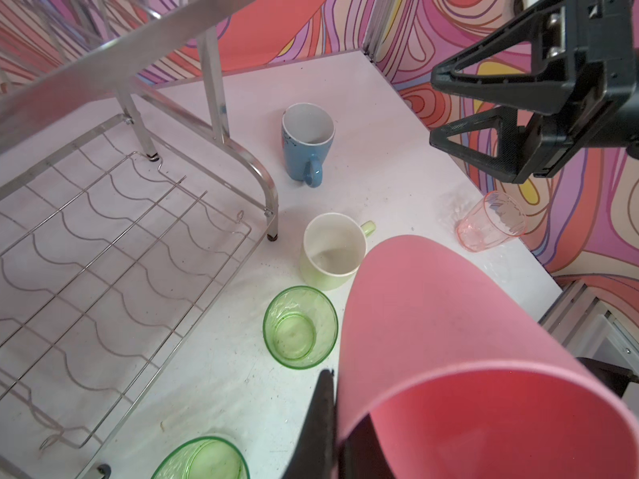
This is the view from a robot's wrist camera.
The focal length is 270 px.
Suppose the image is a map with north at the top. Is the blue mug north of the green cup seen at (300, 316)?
yes
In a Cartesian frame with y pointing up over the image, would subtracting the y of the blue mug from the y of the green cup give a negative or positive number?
negative
